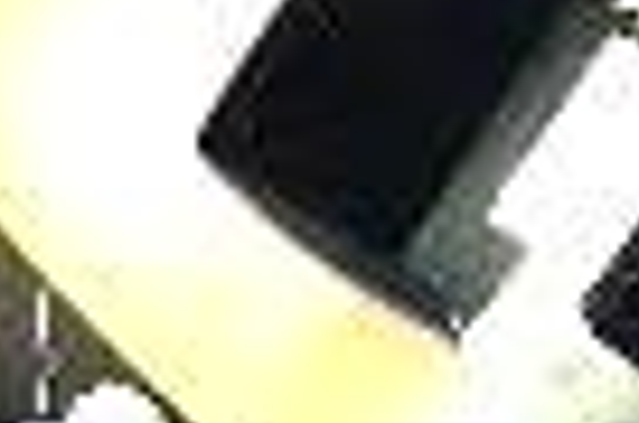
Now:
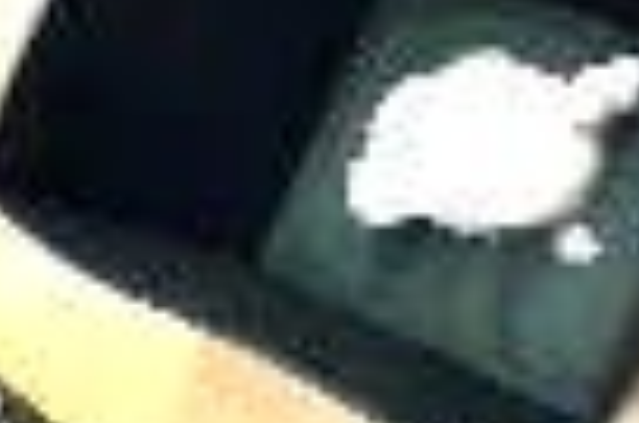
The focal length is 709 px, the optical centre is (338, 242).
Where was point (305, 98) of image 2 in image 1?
[485, 99]
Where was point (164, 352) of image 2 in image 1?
[284, 335]
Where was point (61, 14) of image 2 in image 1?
out of view
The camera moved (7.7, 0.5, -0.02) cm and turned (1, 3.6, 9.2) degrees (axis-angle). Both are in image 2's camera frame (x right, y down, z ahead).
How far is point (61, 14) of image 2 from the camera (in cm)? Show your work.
Match in image 1: out of view, so can't triangulate
Depth ~ 30.7 cm
